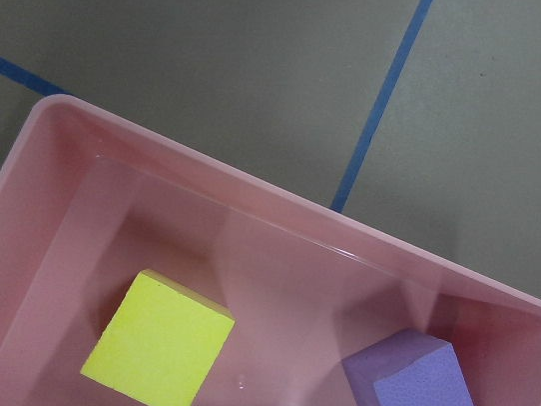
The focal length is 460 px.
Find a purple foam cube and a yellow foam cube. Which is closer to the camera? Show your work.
Purple foam cube: at (406, 380), depth ≈ 30.2 cm
Yellow foam cube: at (158, 347), depth ≈ 26.3 cm
Comparison: 26.3 < 30.2
Answer: yellow foam cube
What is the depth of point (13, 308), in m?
0.290
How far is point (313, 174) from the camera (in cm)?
36.2
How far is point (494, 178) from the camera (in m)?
0.404
